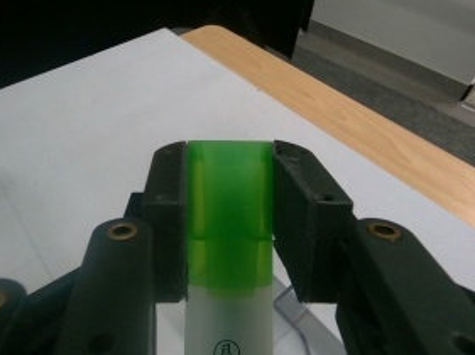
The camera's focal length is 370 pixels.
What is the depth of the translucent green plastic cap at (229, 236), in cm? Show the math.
Physical span ~ 3.5 cm
Edges: (229, 142), (229, 294)
Apparent span = 294 - 142 = 152 px
Distance = focal length * physical span / apparent span = 370 * 3.5 / 152 = 8.5 cm
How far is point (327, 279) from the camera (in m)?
0.074
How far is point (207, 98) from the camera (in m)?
0.432
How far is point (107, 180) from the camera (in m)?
0.347
